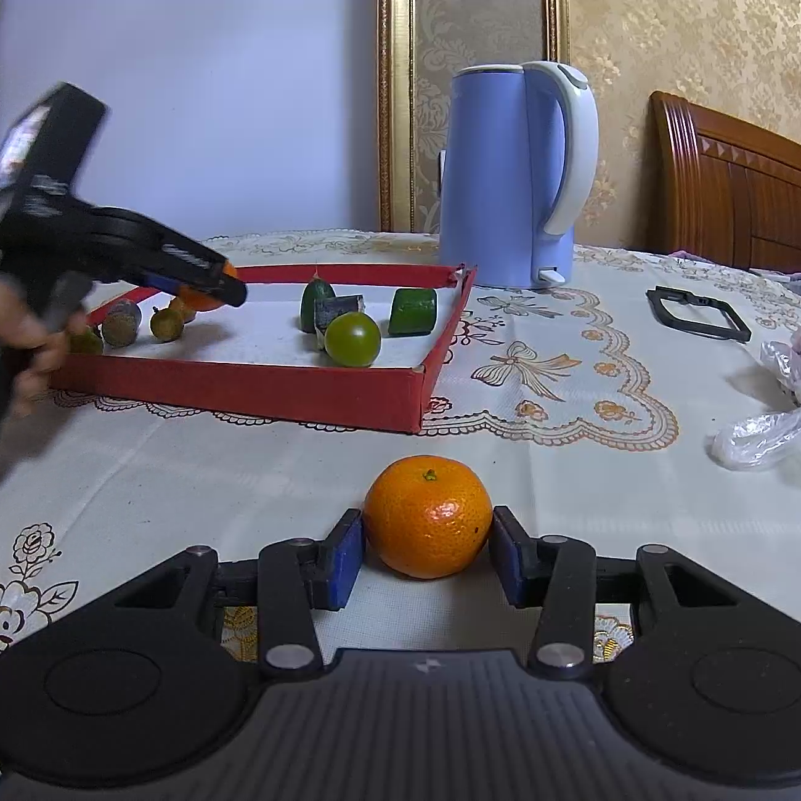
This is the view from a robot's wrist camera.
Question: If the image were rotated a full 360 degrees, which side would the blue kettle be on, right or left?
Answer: right

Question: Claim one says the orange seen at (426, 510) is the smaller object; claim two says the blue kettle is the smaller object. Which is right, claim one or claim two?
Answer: claim one

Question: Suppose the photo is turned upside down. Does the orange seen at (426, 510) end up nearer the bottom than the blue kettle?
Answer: no

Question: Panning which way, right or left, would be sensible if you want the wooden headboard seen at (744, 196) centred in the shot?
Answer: right

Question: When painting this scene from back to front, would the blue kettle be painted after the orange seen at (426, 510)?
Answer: no

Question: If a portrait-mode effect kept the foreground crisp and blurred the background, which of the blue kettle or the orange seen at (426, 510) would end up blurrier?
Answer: the blue kettle

